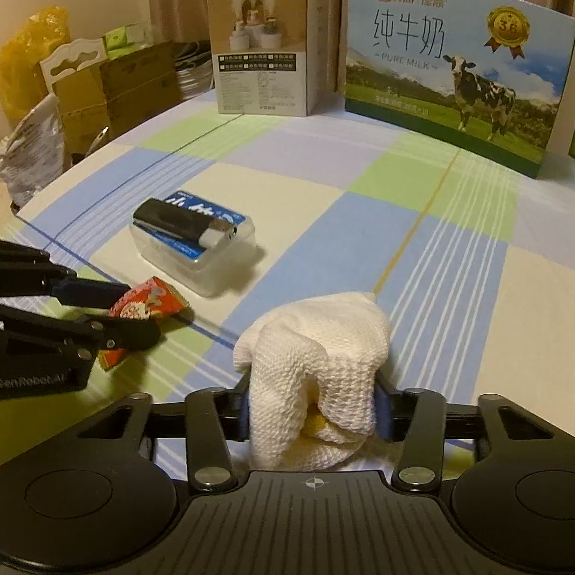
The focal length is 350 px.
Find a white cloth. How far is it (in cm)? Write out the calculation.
Position in the image: (315, 389)
Endpoints: (248, 395), (376, 374)
Size in the image = √((376 - 248)² + (395 - 374)²) = 130 px
Physical size ≈ 4.3 cm
Distance from the camera = focal length × physical size / size in the image = 350 × 4.3 / 130 = 11.6 cm
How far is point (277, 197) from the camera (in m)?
0.288
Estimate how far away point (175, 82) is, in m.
1.057
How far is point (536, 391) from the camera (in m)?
0.163
